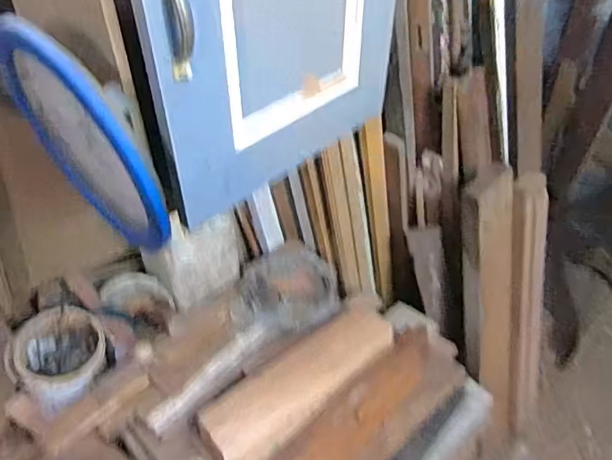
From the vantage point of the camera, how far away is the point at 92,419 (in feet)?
3.524

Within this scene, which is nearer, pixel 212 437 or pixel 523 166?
pixel 212 437

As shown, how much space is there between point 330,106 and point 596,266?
1.617 m

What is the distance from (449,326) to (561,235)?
1.048 meters

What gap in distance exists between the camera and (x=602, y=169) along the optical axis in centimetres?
200.8

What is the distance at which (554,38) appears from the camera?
1957mm

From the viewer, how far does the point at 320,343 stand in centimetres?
127.2

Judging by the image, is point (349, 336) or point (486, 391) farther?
point (486, 391)

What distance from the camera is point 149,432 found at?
1.103m

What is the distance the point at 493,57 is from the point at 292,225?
0.691m

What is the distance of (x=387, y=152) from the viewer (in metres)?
1.178

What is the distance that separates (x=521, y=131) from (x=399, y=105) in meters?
0.400

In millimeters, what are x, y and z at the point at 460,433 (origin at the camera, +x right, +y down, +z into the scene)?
(423, 555, 1374)

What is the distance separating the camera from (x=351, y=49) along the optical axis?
26.45 inches

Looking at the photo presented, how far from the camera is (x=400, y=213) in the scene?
4.409ft

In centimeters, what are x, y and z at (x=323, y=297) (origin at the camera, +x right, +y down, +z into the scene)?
(4.9, 18.4, 136.0)

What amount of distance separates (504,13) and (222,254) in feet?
2.889

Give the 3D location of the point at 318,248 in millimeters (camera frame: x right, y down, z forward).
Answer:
(37, 53, 1409)

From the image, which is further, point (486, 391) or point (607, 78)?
point (607, 78)

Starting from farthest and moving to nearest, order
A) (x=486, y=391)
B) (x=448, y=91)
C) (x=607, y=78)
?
(x=607, y=78), (x=486, y=391), (x=448, y=91)

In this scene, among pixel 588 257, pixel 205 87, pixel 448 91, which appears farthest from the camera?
pixel 588 257

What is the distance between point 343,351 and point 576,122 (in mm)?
1486

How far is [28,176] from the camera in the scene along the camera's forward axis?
1.099 m
